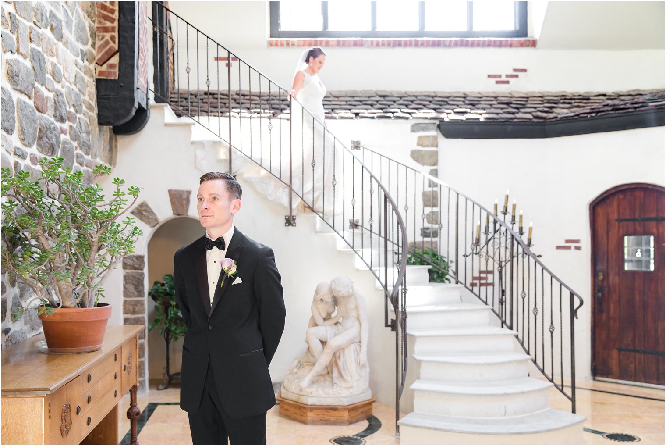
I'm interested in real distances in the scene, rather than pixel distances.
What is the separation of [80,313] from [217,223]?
3.48ft

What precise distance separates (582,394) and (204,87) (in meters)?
5.26

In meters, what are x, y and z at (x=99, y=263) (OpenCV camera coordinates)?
(-1.18, 0.21, 3.10)

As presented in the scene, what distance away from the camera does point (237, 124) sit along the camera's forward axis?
6281 millimetres

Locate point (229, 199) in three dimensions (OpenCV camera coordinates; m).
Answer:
(-0.37, -0.08, 2.18)

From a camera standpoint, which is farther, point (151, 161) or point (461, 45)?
point (461, 45)

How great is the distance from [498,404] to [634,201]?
295 centimetres

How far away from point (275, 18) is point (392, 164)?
249cm

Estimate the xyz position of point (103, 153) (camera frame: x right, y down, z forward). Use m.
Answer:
(-1.87, -0.56, 4.97)

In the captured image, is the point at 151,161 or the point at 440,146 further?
the point at 440,146

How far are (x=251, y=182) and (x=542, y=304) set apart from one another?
269 centimetres

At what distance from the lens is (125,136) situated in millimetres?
5273

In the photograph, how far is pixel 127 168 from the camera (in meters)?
5.27

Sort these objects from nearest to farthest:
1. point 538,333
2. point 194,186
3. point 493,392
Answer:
point 493,392, point 194,186, point 538,333

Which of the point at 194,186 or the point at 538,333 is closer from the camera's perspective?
the point at 194,186

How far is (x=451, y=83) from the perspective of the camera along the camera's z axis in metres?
7.36

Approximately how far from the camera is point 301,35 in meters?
7.50

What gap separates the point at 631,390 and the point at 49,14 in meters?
5.75

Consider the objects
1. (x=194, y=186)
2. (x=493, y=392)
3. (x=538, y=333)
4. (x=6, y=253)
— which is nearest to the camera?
(x=6, y=253)

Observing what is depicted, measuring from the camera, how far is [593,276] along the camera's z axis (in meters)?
6.23

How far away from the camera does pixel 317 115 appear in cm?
548

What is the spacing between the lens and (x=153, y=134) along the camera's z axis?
208 inches

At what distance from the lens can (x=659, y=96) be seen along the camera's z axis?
239 inches
